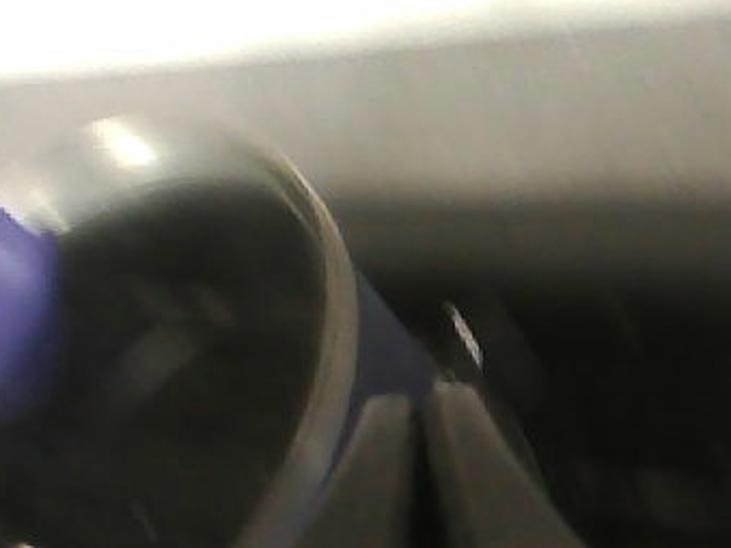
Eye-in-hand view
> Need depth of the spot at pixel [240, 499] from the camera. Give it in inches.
Approx. 10.1 inches
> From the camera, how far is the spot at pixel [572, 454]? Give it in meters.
Approx. 0.382 meters
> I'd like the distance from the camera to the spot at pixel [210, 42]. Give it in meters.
Approx. 0.583 meters
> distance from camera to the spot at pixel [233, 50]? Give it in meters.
Approx. 0.587 meters
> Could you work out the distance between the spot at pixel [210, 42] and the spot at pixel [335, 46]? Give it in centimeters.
Approx. 7.2 centimeters
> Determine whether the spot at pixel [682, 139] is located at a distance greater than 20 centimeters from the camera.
Yes
